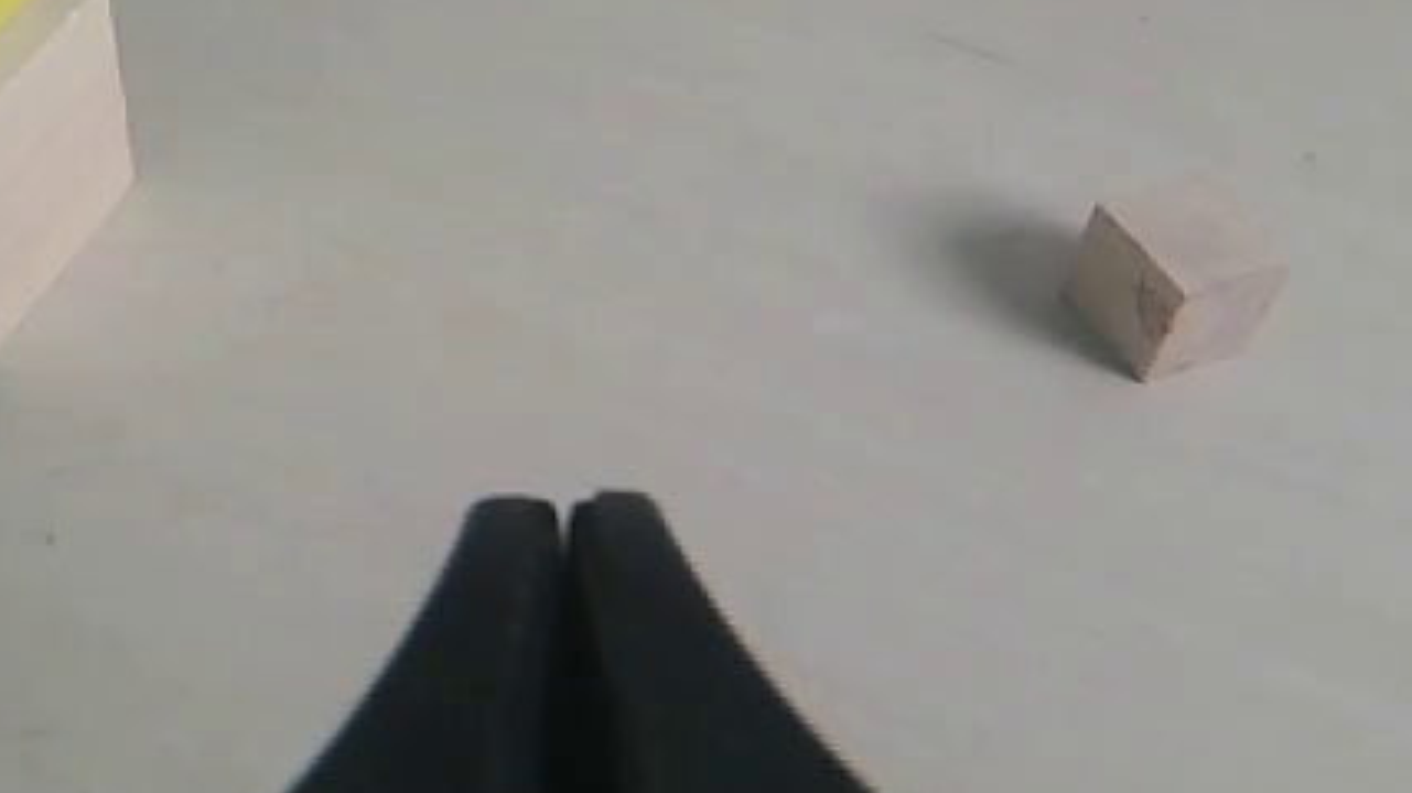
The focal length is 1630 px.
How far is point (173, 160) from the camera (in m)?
0.526
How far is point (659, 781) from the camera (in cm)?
7.9
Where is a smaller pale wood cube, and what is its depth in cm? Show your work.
Location: (1178, 279)
Endpoints: (1106, 201), (1239, 348)
Span in the image = √((1239 - 1106)² + (348 - 201)²) = 198 px
True span ≈ 6.0 cm
Distance = focal length × true span / span in the image = 1630 × 6.0 / 198 = 49.4 cm
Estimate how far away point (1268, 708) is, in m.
0.409
